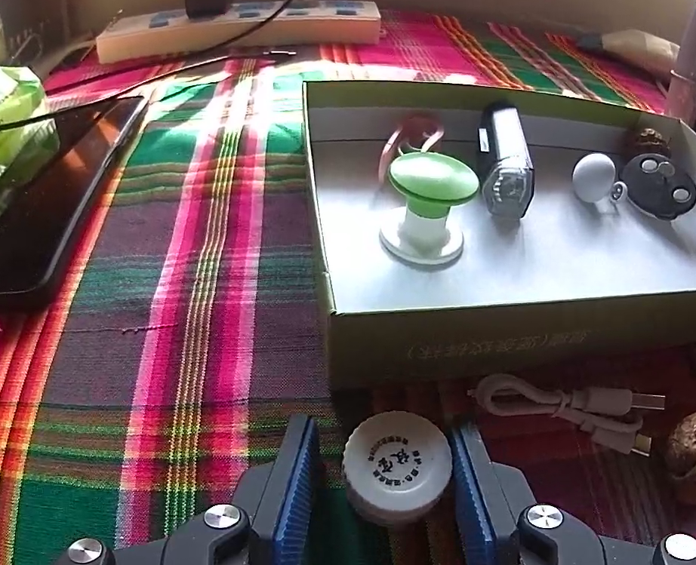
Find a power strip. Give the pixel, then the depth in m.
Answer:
(235, 23), 0.343 m

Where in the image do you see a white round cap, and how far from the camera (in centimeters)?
(398, 465), 10.5 centimeters

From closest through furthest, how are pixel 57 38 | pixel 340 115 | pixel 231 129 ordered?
pixel 340 115
pixel 231 129
pixel 57 38

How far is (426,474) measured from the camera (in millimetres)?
102

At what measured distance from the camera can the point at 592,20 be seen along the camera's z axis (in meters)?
0.489

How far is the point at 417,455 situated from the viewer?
0.106 meters

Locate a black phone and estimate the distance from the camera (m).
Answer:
(27, 220), 0.184 m

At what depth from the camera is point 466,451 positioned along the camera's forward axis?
0.096m

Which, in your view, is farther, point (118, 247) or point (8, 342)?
point (118, 247)

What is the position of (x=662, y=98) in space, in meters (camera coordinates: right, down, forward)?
(0.323, -0.200, 0.378)

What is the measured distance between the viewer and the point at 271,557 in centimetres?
7.1

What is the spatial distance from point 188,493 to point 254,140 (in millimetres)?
180

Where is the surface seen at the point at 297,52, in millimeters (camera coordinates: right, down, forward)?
(-43, -186, 343)

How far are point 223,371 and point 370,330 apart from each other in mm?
54

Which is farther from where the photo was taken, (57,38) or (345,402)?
(57,38)

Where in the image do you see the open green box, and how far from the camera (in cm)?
(534, 345), 13.2 cm

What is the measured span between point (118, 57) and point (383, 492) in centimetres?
41.6

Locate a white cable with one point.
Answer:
(571,409)

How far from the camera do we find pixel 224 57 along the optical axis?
336 millimetres

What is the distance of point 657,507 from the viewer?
11.0 cm

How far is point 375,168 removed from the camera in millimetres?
219

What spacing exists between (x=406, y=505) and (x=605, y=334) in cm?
8.7
